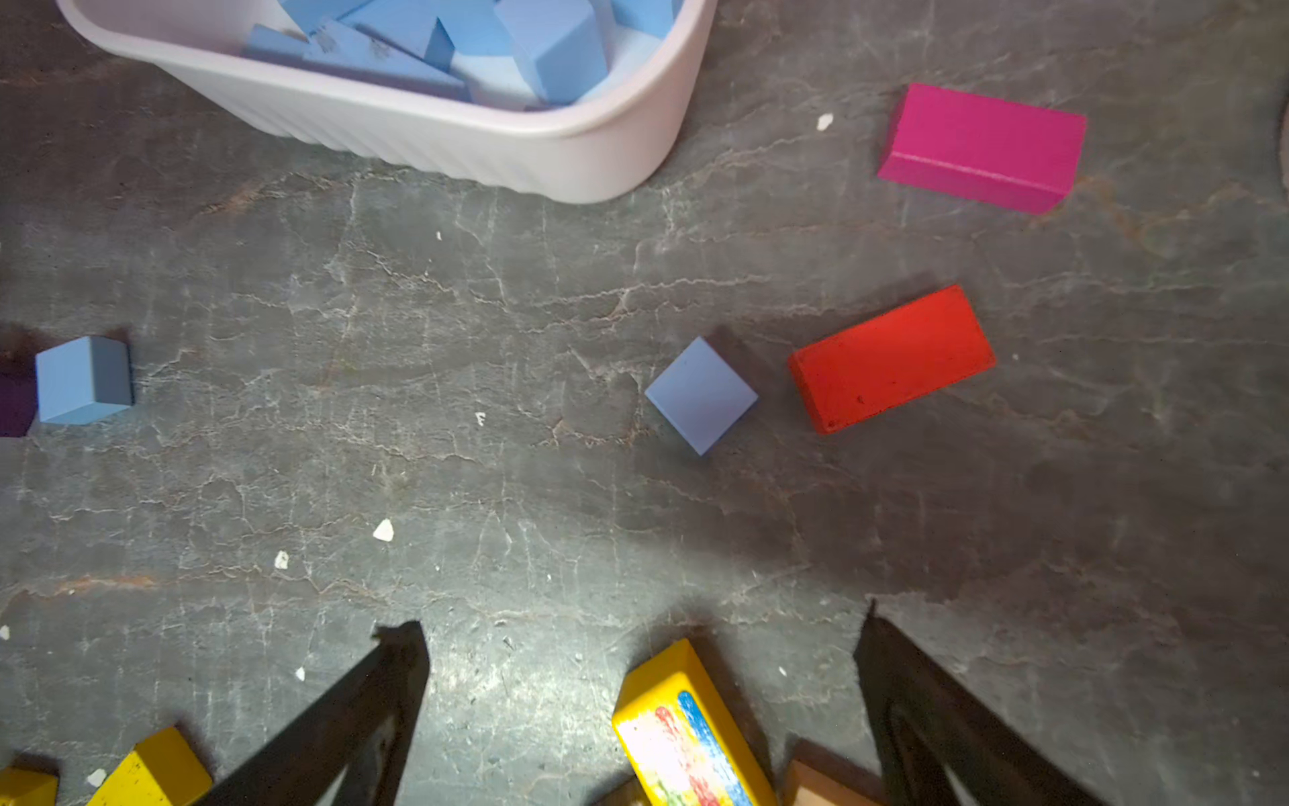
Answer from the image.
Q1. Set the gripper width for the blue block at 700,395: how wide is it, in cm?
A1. About 3.0 cm, judging by the image.

